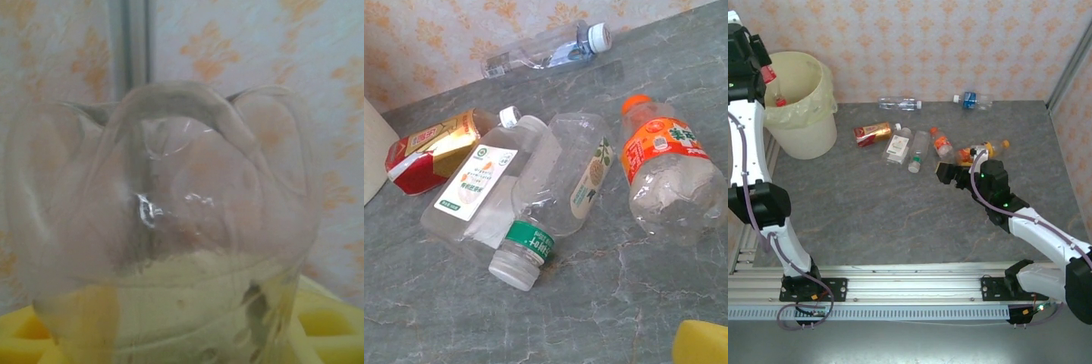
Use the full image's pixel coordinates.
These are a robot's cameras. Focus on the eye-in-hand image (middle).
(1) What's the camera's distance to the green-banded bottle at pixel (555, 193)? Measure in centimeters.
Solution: About 29.2 cm
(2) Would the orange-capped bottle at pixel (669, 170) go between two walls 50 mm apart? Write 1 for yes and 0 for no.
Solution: 0
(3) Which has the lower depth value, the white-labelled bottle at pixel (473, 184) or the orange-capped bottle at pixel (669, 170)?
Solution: The orange-capped bottle
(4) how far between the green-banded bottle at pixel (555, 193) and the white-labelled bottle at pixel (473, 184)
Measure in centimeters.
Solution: About 9.8 cm
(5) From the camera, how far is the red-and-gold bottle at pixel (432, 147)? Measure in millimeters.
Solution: About 428 mm
